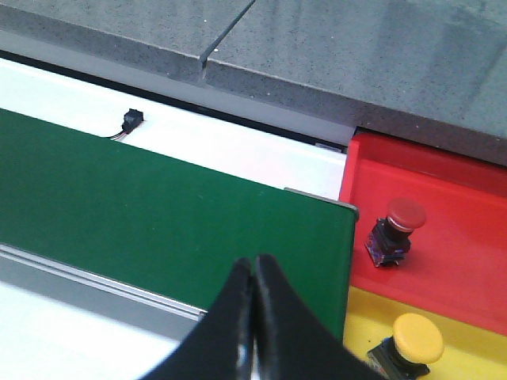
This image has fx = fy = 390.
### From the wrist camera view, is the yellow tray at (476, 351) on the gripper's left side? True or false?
False

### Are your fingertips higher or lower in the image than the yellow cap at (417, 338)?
Higher

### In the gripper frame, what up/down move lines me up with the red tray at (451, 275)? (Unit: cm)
17.7 centimeters down

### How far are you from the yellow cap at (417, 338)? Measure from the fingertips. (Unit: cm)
23.4 centimeters

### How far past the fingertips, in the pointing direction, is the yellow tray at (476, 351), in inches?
7.6 inches

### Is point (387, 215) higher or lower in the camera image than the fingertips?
Higher

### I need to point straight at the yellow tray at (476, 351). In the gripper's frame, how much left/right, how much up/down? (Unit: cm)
20.7 centimeters right, 20.8 centimeters down

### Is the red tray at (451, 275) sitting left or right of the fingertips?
Right

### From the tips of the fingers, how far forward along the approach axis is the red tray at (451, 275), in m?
0.271 meters

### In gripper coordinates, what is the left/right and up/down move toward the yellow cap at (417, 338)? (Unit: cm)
12.1 centimeters right, 14.4 centimeters down

